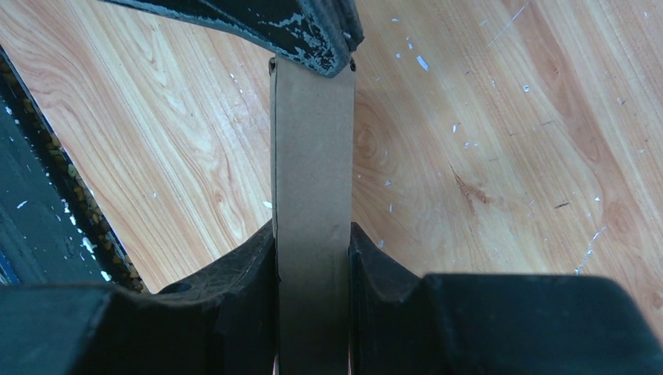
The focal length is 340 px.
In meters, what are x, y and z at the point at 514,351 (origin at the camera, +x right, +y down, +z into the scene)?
(0.017, 0.015, 0.030)

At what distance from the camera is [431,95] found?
177mm

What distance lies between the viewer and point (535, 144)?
0.174 meters

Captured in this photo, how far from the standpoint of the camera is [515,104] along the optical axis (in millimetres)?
173

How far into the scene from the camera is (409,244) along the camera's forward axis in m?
0.189

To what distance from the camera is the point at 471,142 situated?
178 millimetres

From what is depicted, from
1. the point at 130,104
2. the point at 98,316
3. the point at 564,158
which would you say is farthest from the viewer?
the point at 130,104

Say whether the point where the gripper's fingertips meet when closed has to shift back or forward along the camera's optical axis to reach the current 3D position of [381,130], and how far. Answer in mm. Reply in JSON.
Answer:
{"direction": "forward", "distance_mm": 33}

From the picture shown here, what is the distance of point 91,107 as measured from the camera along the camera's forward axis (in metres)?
0.202

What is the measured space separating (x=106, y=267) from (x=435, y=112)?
227mm

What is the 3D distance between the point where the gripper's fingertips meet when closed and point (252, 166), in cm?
6.6

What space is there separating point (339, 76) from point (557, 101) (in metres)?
0.135

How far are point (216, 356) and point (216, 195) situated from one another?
0.475 feet

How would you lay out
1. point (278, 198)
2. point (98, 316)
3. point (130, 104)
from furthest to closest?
point (130, 104), point (278, 198), point (98, 316)

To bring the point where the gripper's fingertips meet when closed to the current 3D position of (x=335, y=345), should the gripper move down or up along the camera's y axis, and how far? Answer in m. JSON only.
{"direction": "down", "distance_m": 0.033}

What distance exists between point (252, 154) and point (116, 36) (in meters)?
0.106

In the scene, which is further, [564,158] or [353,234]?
[564,158]

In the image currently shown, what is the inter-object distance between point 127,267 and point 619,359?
256 millimetres

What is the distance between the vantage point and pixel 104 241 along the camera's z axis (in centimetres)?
22.0

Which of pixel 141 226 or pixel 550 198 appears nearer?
pixel 550 198

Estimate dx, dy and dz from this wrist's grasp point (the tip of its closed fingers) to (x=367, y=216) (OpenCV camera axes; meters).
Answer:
(0.028, 0.000, 0.041)

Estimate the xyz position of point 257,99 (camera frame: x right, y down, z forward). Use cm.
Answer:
(-4.0, -4.8, 18.9)

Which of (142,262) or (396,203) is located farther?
(142,262)

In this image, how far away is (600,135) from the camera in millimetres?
169

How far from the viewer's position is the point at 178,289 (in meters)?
0.073

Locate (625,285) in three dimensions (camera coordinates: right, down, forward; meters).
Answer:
(0.159, 0.054, 0.178)

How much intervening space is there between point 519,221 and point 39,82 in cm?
29.4
